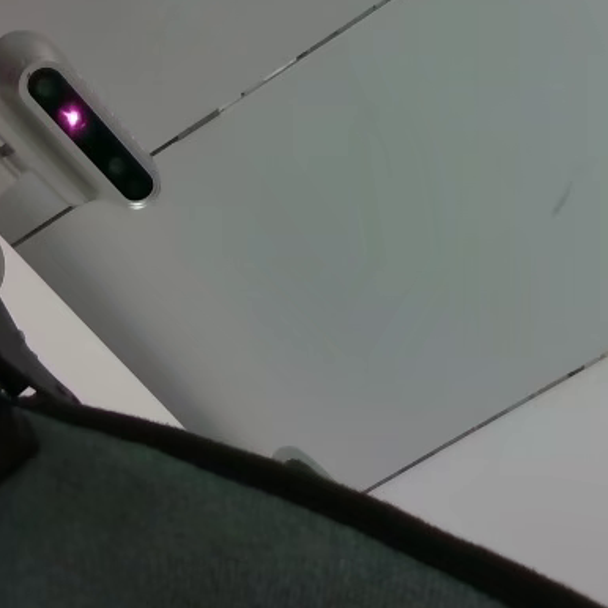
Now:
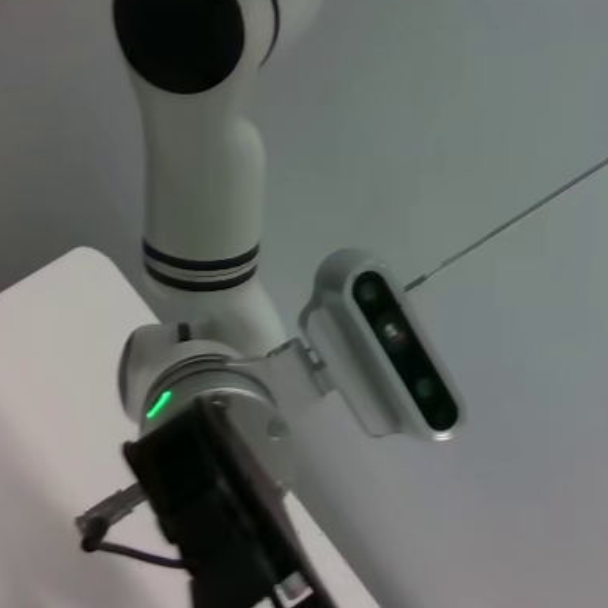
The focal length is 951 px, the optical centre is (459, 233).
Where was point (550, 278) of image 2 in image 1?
[342, 113]
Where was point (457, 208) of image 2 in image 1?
[244, 42]
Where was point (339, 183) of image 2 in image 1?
[115, 14]
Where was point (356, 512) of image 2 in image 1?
[157, 349]
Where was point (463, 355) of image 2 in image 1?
[258, 191]
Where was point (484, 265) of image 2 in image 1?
[275, 101]
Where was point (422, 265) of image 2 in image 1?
[211, 101]
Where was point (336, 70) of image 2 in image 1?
out of view
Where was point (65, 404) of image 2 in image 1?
out of view
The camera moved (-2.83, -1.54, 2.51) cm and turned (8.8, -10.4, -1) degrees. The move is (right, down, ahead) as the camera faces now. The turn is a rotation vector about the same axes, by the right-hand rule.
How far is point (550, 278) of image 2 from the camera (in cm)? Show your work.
Same point in image 1: (342, 113)
Lens distortion: small
Without the rotation = (342, 113) rotated by (-8.8, 10.4, 1) degrees = (517, 260)
Parallax in x = 517 - 550 = -33 px
Pixels from centre = 517 - 459 = 58 px
Depth = (focal length · move right - pixels from centre · move ahead) / parallax = (951 · (-2.83) - 58 · 2.51) / (-33) = (-2691.33 - 145.58) / (-33) = -2836.91 / (-33) = 86.0 cm
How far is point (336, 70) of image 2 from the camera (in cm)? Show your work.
Same point in image 1: out of view, so can't triangulate
Depth ≈ 85.2 cm
